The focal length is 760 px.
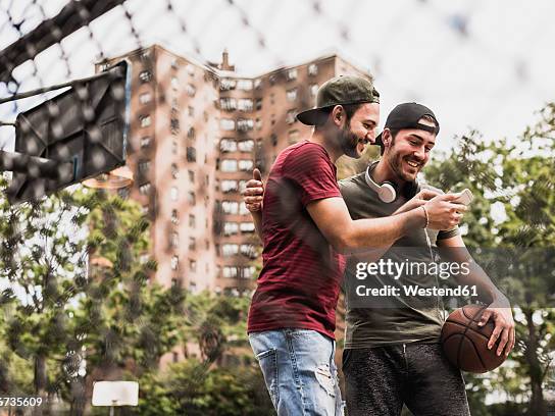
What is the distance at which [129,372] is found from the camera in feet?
39.7

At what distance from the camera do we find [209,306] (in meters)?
6.60

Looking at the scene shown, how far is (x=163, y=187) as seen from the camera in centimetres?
190

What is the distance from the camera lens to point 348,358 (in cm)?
131

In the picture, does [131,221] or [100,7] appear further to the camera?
[131,221]

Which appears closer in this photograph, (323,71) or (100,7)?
(323,71)

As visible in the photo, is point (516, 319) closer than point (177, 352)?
Yes

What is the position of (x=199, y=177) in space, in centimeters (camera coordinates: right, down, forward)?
(-20, -8, 199)

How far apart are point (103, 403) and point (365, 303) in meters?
7.99

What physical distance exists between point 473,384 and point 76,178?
676cm

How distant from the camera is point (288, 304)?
1011 mm

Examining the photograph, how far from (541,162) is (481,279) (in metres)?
3.71

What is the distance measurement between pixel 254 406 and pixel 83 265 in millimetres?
3266

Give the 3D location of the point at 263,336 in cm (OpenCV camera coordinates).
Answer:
(-2, 17, 102)

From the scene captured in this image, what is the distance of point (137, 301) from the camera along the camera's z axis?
848 centimetres

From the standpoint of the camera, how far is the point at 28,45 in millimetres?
1742

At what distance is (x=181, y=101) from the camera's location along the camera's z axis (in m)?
2.74

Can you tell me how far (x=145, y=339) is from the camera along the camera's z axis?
34.7 feet

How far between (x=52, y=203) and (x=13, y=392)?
186 cm

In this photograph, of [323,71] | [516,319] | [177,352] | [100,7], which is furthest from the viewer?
[177,352]

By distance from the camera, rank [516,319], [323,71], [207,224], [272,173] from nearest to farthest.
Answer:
1. [272,173]
2. [323,71]
3. [207,224]
4. [516,319]

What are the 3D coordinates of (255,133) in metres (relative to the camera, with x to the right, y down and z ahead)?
(-0.04, -0.13, 1.30)

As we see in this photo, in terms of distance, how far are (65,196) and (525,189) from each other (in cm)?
646
